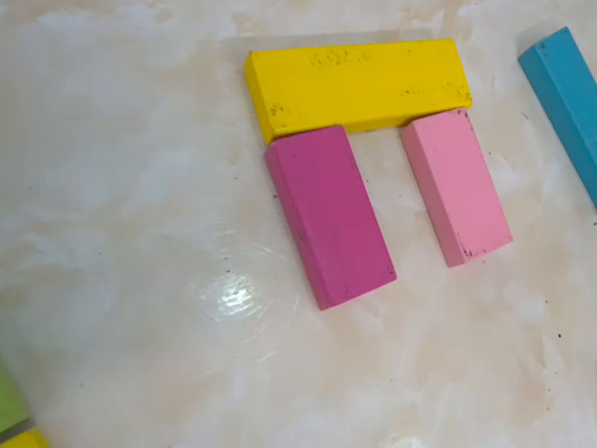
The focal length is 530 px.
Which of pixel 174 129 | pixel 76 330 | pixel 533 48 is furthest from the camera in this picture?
pixel 533 48

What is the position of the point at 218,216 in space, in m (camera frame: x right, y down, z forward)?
(-0.025, -0.002, 0.205)

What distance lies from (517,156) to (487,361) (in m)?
0.10

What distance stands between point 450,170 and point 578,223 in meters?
0.09

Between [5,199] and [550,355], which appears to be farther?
[550,355]

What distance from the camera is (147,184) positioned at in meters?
0.20

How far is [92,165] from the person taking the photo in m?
0.20

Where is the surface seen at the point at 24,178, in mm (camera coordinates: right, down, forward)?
(-77, -12, 193)

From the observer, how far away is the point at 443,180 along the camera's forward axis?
0.21 m

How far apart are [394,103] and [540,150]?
8.9 cm

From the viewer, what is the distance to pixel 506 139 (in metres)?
0.24

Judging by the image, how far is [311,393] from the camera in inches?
7.81

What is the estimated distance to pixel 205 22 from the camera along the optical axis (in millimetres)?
219

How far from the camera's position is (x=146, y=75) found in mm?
209

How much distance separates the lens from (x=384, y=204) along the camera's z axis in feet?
0.72

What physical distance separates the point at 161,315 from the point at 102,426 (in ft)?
0.11

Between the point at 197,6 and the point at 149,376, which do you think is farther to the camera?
the point at 197,6

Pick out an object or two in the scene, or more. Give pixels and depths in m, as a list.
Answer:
- yellow block (358, 86): 0.211 m
- magenta block (329, 215): 0.199 m
- teal block (584, 121): 0.240 m
- pink block (455, 187): 0.214 m
